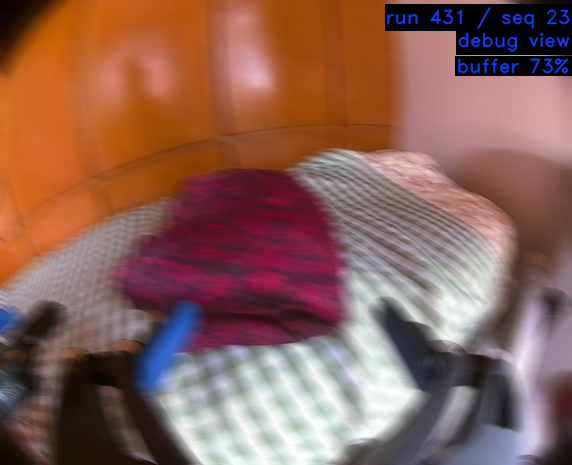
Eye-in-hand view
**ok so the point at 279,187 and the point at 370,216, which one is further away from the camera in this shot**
The point at 370,216 sits farther back.

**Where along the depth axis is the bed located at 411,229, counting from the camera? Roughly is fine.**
Roughly 401 millimeters from the viewpoint.

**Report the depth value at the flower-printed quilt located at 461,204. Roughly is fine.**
That's 474 millimeters.

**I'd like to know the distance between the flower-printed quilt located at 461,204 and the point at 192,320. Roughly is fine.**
Somewhere around 681 millimeters.

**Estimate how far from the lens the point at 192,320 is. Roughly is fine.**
Around 107 millimeters.

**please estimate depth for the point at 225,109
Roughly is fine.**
I'd estimate 514 millimeters.

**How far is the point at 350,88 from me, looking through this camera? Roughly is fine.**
It's about 618 millimeters away.

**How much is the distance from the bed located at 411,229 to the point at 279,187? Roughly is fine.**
Roughly 295 millimeters in a straight line.

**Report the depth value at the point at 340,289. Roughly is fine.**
Approximately 193 millimeters.

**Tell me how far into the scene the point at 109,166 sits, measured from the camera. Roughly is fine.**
Roughly 429 millimeters.

